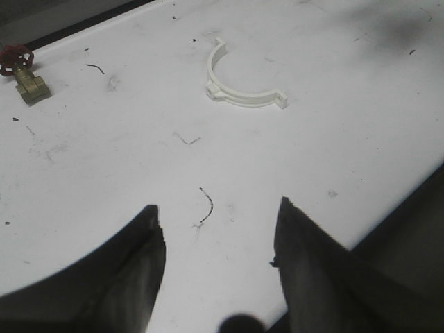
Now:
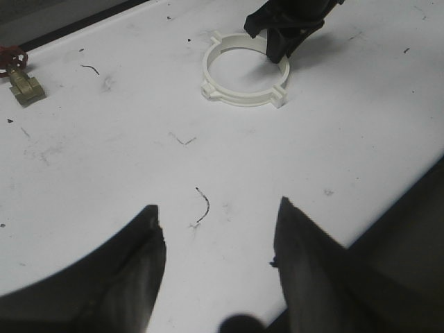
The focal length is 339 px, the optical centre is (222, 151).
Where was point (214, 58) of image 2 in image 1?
[219, 59]
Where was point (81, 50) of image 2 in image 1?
[86, 49]
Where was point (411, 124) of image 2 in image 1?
[415, 126]
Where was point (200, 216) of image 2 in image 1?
[204, 216]
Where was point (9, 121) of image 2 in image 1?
[14, 119]
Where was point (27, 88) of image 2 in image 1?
[32, 87]
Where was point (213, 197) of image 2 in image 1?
[217, 197]
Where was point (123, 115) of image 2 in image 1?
[127, 114]
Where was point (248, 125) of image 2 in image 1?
[252, 125]
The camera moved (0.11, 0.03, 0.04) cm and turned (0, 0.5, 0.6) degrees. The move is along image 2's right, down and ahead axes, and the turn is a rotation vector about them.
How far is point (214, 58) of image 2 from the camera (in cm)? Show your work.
In image 1: (219, 59)
Lens distortion: small
Without the rotation = (219, 59) rotated by (0, -0.5, -0.6) degrees = (215, 59)
Disparity in x = 215 − 214 = 1 px, too small to triangulate
Estimated depth ≈ 50.3 cm
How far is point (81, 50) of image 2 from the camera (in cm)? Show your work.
In image 1: (86, 49)
Lens distortion: small
Without the rotation = (86, 49) rotated by (0, -0.5, -0.6) degrees = (81, 50)
Disparity in x = 81 − 81 = 0 px, too small to triangulate
Estimated depth ≈ 51.1 cm
